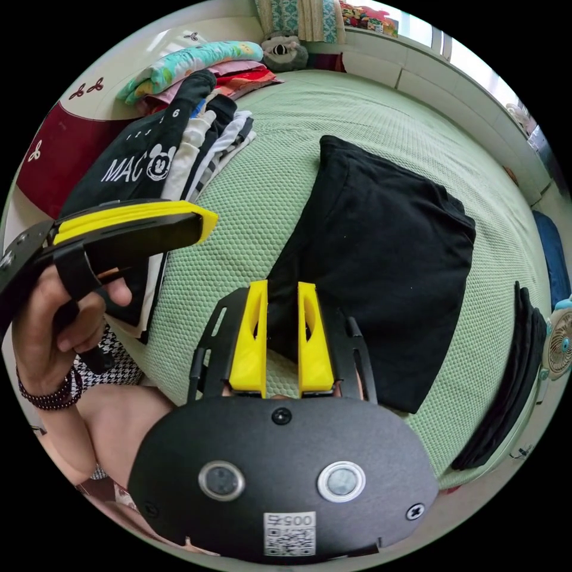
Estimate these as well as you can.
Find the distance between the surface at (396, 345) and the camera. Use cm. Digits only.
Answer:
15.0
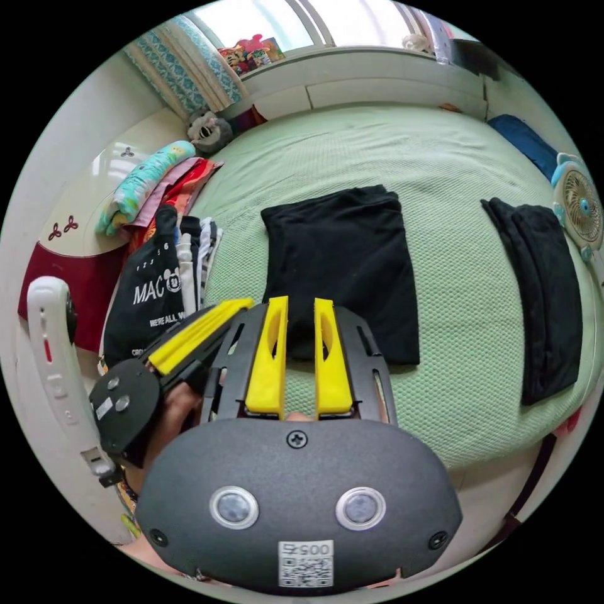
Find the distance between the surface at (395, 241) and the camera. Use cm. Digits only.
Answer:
24.1
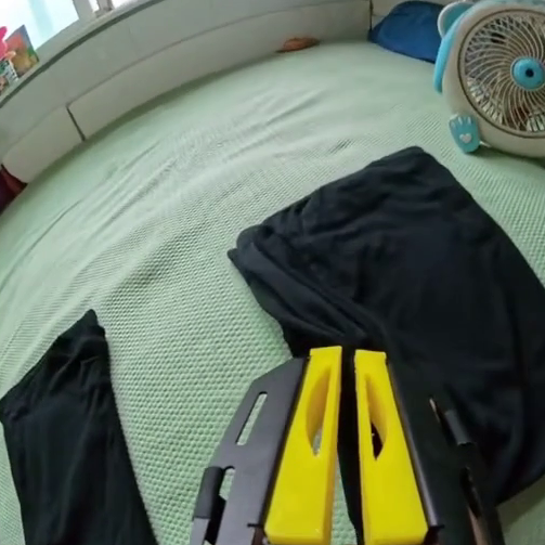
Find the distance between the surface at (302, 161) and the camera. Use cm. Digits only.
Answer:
50.7
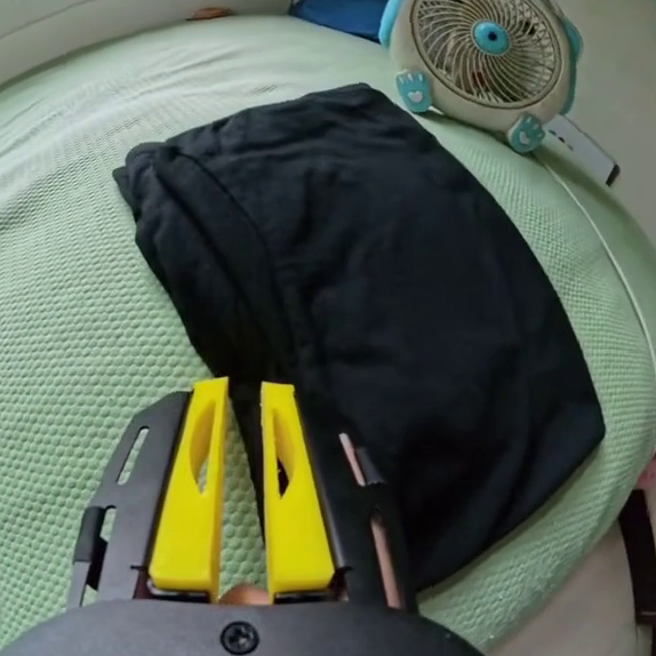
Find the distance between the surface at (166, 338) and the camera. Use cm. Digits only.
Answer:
18.4
